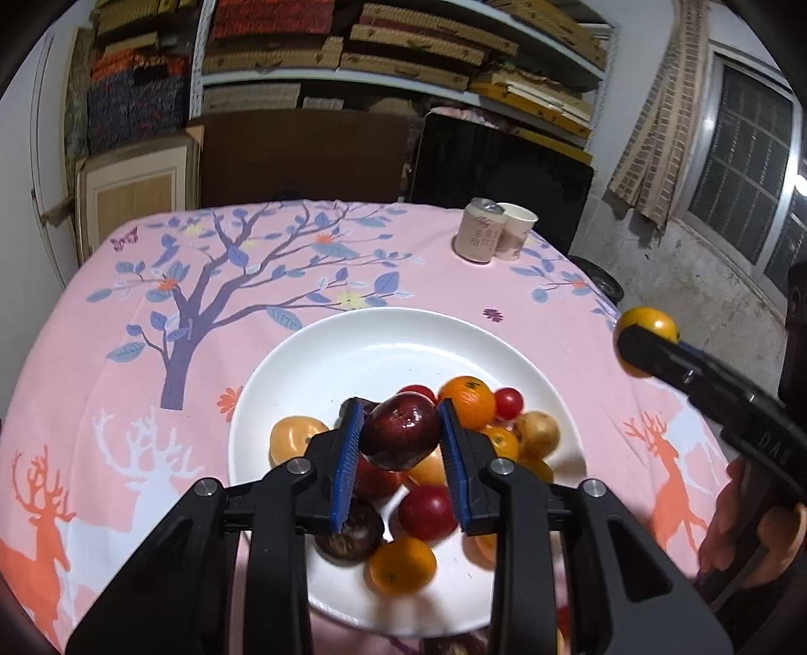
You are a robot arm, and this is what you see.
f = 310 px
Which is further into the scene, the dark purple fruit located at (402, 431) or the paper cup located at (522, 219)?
the paper cup
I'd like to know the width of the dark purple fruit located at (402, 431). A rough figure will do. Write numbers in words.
three centimetres
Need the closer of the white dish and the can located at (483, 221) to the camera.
the white dish
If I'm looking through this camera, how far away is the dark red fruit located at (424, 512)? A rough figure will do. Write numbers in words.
fifteen centimetres
